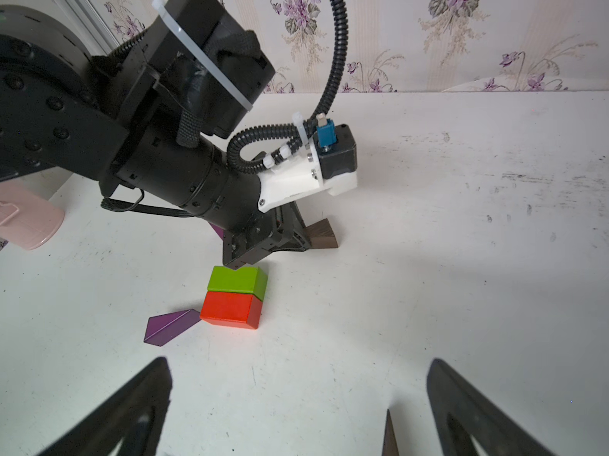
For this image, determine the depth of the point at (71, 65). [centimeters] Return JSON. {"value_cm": 12.5}
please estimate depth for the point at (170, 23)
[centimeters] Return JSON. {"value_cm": 14.6}
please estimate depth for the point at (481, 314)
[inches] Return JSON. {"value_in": 9.9}
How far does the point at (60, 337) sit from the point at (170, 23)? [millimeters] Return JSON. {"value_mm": 421}
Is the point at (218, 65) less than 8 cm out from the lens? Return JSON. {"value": false}
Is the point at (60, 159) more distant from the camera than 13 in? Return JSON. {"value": false}
